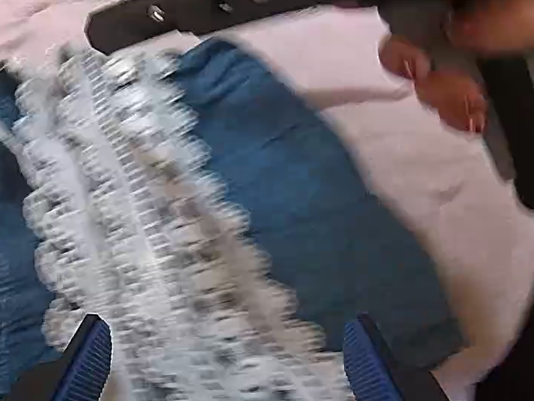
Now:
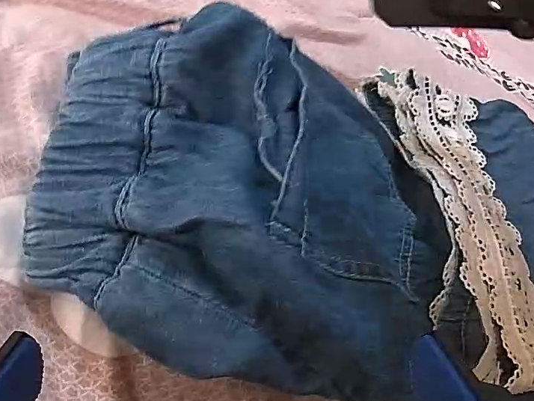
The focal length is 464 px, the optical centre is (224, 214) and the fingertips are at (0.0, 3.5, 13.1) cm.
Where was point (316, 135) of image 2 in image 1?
out of view
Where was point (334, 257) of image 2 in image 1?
out of view
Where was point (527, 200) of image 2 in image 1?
[267, 146]
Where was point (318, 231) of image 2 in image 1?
out of view
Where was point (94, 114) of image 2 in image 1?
out of view
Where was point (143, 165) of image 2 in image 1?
out of view
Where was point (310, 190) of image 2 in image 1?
out of view
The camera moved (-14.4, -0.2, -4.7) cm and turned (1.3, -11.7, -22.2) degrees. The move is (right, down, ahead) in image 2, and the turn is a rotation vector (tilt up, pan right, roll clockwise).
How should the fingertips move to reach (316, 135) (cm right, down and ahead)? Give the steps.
In image 1: out of view, so can't triangulate
Estimated depth ≈ 19.0 cm
Right of the camera = (x − centre x) × depth / focal length = (316 − 224) × 19.0 / 464 = 3.8 cm
Down from the camera = (y − centre y) × depth / focal length = (135 − 214) × 19.0 / 464 = -3.2 cm
From the fingertips = (right, down, depth) − fingertips = (3.8, -3.2, 19.0) − (0.0, 3.5, 13.1) = (3.8, -6.7, 5.9) cm
Between the fingers? no
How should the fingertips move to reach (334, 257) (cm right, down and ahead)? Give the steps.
In image 1: out of view, so can't triangulate
Estimated depth ≈ 15.1 cm
Right of the camera ≈ 3.7 cm
Down from the camera ≈ 1.5 cm
From the fingertips = (right, down, depth) − fingertips = (3.7, 1.5, 15.1) − (0.0, 3.5, 13.1) = (3.7, -2.0, 2.0) cm
Between the fingers? no
